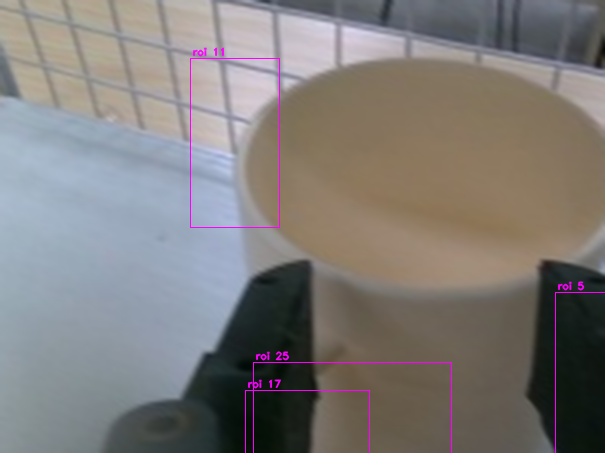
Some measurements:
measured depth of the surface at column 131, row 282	9.5 inches
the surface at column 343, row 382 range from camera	4.7 inches
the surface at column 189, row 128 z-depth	13.0 inches
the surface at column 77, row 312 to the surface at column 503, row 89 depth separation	2.7 inches
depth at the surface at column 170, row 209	10.7 inches
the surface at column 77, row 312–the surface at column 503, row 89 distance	6.3 inches
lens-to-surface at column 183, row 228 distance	10.4 inches
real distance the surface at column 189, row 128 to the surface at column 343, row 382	9.1 inches
